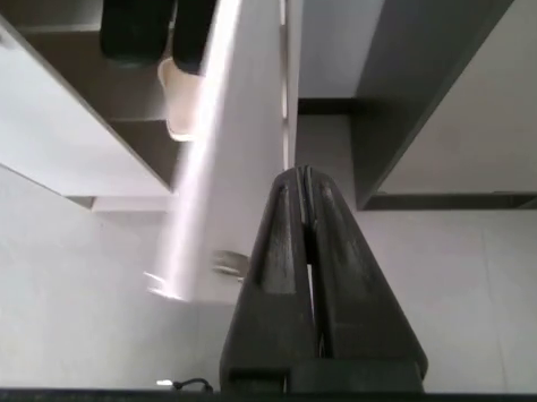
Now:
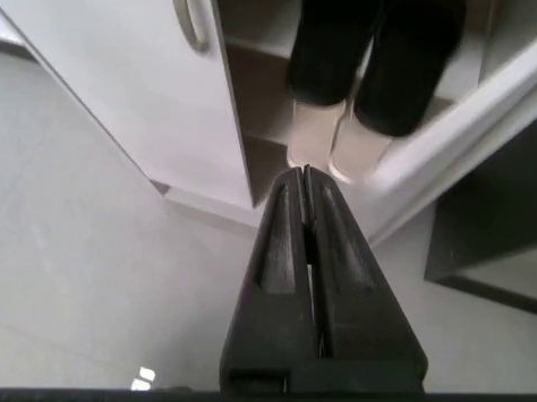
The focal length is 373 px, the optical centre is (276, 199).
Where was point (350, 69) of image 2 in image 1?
[159, 24]
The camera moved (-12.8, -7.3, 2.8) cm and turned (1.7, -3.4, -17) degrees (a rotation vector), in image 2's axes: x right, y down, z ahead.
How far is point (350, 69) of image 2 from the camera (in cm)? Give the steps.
In image 1: (159, 24)
Lens distortion: small
With the camera's turn undone = (159, 24) rotated by (-1.7, 3.4, 17) degrees = (237, 17)
Shift in x = 237 - 350 = -113 px
Pixels from centre = 237 - 276 = -39 px
Depth = (focal length × move right - pixels from centre × move ahead) / shift = (373 × (-12.8) - (-39) × 2.8) / (-113) = (-4774.4 - (-109.2)) / (-113) = -4665.2 / (-113) = 41.3 cm
